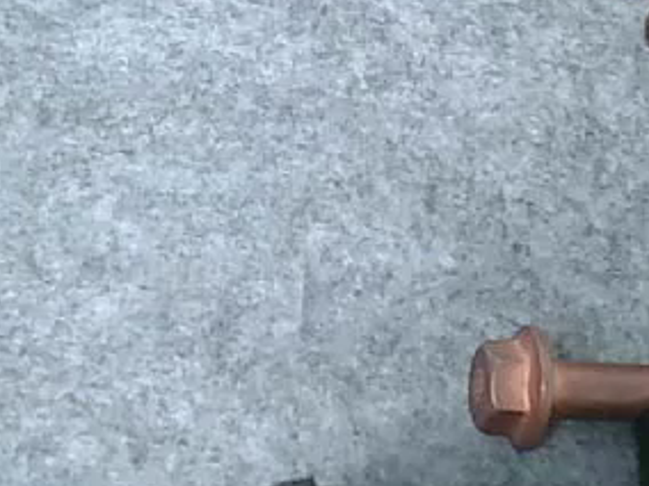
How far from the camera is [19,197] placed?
19.1cm

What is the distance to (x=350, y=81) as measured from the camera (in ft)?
0.69

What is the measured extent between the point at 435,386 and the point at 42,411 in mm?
66

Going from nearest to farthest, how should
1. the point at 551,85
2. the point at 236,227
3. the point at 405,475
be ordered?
the point at 405,475 < the point at 236,227 < the point at 551,85

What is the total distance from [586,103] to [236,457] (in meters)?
0.10

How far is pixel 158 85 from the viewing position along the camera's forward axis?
206 mm

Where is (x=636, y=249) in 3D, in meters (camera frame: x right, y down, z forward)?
(0.059, 0.001, 0.192)

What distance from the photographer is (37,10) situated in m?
0.21

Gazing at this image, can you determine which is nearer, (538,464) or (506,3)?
(538,464)

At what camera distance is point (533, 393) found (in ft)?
0.53

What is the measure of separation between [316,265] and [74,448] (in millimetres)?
53

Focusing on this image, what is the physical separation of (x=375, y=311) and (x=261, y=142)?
1.63 inches

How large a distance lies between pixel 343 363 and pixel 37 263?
0.186ft

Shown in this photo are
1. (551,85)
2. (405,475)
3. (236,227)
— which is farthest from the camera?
(551,85)

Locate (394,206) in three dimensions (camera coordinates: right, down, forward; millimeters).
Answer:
(13, -7, 194)

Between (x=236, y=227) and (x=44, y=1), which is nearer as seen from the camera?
(x=236, y=227)

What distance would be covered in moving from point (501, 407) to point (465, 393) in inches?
0.68

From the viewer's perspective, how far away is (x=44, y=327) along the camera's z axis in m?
0.18

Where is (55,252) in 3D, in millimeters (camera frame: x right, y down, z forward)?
(-47, 2, 186)

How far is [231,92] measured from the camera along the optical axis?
206 mm

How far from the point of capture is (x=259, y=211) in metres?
0.19

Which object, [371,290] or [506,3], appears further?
[506,3]

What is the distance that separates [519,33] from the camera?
217 mm
